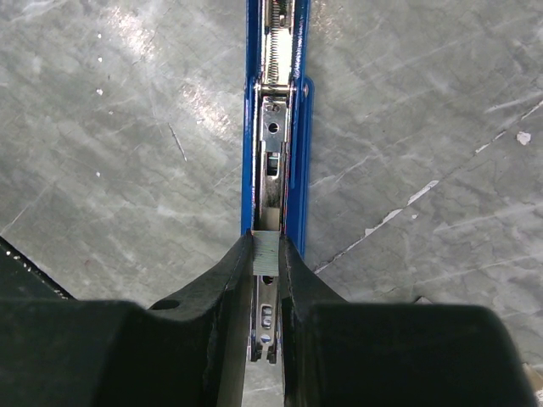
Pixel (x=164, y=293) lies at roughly 207 mm from the camera.
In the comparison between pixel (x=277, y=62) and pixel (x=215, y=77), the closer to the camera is pixel (x=277, y=62).
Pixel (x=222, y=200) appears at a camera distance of 182 mm.
